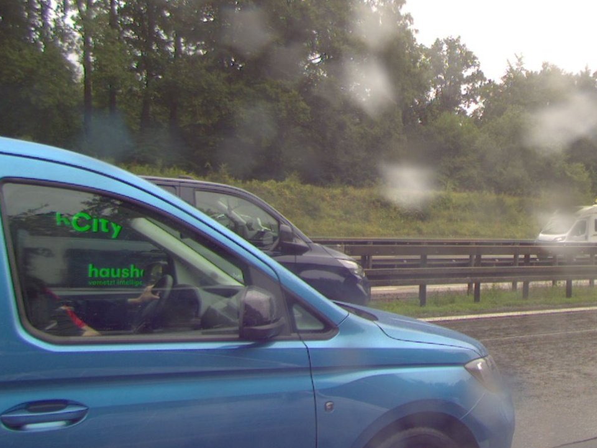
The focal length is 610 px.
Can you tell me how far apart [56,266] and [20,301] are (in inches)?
49.8

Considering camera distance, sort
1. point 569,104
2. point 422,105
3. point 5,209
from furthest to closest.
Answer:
point 569,104
point 422,105
point 5,209

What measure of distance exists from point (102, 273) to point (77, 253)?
0.10 meters

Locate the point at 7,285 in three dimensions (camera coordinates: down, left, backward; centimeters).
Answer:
(23, 110, -255)

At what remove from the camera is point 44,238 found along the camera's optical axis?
213cm

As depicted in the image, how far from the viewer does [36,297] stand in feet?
11.2

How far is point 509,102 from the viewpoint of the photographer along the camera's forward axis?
59753 millimetres

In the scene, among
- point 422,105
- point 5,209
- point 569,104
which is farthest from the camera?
point 569,104

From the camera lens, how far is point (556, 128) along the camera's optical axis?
64428 mm

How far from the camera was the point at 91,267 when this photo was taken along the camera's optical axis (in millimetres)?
2187

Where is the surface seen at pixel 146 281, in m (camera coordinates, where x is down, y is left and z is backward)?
(0.20, 0.52, -2.26)

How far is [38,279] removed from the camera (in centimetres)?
215

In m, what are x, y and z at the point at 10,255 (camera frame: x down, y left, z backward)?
(0.10, 0.88, -2.05)

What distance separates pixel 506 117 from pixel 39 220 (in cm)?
6175

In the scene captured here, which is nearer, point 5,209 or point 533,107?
point 5,209

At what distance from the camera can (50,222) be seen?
7.06ft

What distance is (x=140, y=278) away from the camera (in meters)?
2.28

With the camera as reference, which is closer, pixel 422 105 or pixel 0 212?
pixel 0 212

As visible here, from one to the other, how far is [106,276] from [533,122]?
6281cm

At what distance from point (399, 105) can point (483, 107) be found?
12.5 m

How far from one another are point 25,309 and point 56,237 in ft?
4.10

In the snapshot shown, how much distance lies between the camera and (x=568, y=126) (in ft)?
217

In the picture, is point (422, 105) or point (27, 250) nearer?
point (27, 250)
